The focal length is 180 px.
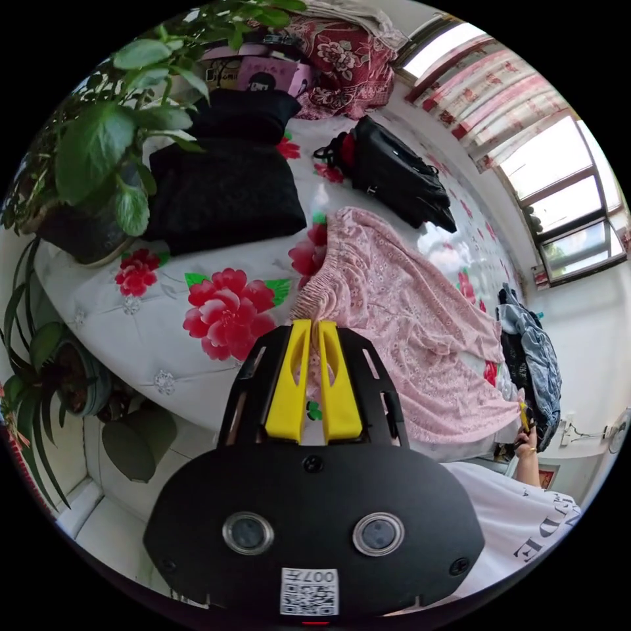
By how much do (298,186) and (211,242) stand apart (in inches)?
8.59

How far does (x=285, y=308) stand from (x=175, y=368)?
17.8 cm

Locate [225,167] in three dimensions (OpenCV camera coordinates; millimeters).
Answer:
(-154, -256, 223)

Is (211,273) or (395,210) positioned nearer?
(211,273)

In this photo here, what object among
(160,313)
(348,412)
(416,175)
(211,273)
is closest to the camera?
(348,412)

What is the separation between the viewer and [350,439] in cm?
6.1

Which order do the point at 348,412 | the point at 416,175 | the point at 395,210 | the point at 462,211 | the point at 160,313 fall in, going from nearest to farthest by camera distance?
the point at 348,412 → the point at 160,313 → the point at 416,175 → the point at 395,210 → the point at 462,211

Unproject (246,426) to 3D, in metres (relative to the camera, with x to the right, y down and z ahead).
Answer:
(-0.027, 0.040, 0.060)

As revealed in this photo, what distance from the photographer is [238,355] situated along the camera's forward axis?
231 mm

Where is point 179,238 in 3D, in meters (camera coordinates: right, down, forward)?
(-0.187, -0.110, 0.194)

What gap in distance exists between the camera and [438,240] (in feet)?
1.673

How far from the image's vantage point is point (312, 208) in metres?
0.322

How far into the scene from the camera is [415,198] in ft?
1.219

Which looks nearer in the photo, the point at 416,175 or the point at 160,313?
the point at 160,313

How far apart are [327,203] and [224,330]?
0.315 metres

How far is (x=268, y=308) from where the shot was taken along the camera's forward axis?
262mm

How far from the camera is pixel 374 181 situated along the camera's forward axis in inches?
13.27

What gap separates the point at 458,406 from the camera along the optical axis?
0.384 metres

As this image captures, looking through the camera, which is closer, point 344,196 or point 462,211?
point 344,196

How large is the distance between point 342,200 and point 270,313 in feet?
0.992

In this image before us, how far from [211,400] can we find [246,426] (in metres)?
0.195

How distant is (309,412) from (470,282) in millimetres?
754

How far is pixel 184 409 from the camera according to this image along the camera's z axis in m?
0.193
